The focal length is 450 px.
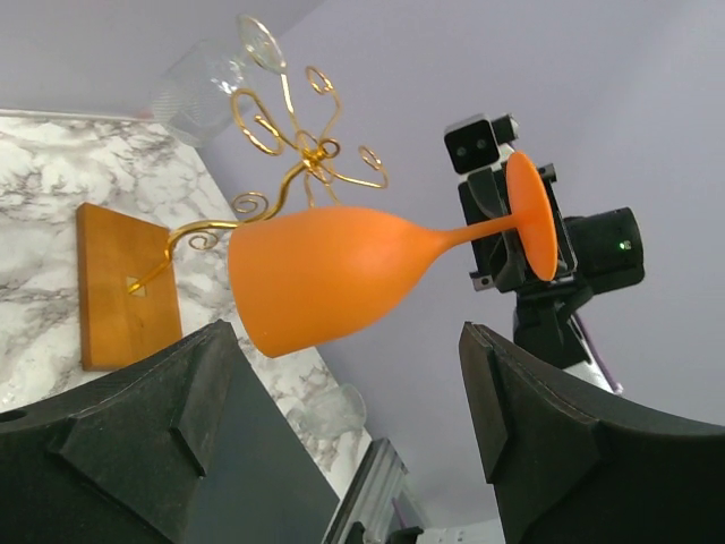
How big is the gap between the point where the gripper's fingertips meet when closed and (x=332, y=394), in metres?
0.565

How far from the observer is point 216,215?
2.583 feet

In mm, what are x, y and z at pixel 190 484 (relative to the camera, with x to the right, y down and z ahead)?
(-45, 53, 113)

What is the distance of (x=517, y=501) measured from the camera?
3.84 inches

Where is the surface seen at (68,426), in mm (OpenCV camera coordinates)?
(-46, 23, 68)

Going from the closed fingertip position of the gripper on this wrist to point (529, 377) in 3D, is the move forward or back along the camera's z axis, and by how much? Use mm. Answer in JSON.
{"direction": "back", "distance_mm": 55}

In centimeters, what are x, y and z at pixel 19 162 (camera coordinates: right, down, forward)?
(-41.0, -13.6, 52.0)

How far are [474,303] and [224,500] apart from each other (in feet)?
1.612

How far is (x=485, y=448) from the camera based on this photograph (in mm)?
123

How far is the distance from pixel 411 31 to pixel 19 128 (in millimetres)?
553

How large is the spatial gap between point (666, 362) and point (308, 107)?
724 mm

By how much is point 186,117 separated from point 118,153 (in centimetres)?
33.9

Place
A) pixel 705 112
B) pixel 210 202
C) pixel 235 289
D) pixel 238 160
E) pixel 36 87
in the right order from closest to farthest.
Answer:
pixel 235 289 < pixel 36 87 < pixel 705 112 < pixel 210 202 < pixel 238 160

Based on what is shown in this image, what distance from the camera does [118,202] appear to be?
2.022 ft

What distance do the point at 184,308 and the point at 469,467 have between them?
624mm

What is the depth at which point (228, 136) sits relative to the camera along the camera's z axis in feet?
2.752

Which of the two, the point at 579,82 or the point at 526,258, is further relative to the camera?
the point at 579,82

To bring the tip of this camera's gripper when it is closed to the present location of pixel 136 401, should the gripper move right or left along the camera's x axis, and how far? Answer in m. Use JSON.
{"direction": "left", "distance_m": 0.038}

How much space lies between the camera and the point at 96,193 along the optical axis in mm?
594

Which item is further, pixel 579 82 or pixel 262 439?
pixel 579 82

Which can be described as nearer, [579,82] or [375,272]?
[375,272]

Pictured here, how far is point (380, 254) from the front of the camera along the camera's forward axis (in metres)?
0.236

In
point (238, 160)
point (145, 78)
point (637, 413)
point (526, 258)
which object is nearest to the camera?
point (637, 413)

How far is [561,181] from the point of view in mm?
674

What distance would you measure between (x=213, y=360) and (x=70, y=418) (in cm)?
5.8

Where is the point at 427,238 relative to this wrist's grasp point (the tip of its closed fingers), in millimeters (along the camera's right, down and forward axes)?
(41, -41, 101)

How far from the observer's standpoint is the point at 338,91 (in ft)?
2.453
